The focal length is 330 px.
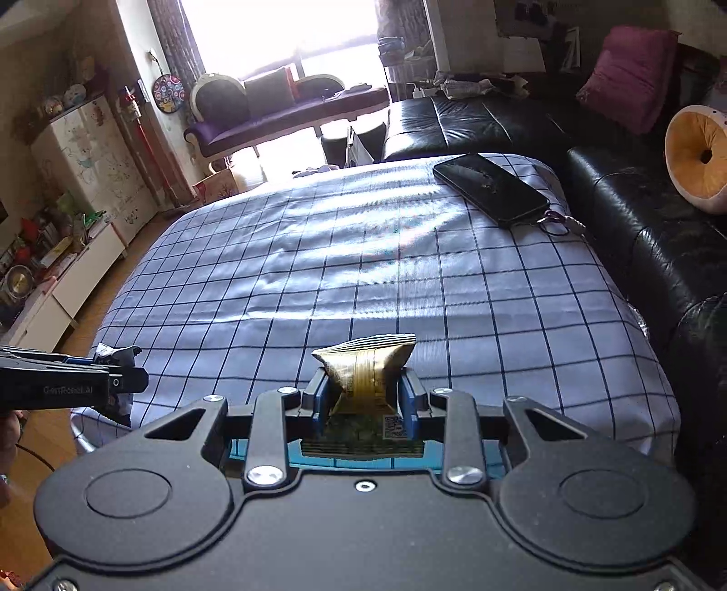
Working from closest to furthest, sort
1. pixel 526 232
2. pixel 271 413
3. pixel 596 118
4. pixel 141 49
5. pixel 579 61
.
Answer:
pixel 271 413 < pixel 526 232 < pixel 596 118 < pixel 579 61 < pixel 141 49

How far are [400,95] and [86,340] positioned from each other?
266.8cm

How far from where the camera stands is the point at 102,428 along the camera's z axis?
27.2cm

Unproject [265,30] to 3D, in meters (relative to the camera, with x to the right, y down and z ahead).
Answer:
(-0.901, -2.358, 2.220)

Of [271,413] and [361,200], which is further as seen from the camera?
[361,200]

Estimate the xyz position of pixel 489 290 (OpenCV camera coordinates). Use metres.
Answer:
(0.111, -0.005, 0.295)

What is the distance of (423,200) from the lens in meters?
0.415

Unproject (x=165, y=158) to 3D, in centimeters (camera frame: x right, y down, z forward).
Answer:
(-163.6, -111.7, 222.8)

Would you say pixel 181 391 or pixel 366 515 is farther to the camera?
pixel 181 391

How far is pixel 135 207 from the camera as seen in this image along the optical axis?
227.7cm

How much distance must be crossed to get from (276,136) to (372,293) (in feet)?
8.313

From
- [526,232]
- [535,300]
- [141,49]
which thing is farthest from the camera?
[141,49]

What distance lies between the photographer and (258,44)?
7.581 feet

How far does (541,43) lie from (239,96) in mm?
2415

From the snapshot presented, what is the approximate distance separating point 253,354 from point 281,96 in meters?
2.820

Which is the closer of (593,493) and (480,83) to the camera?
(593,493)

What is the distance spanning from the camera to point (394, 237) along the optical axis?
1.237 ft

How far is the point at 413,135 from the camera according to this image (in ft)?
4.364

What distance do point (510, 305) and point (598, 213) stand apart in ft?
2.829

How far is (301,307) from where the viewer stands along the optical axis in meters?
0.333

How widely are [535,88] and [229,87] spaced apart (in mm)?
2394

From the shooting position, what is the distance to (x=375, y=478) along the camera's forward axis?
0.184 feet

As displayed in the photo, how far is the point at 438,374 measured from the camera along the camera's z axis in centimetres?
24.9
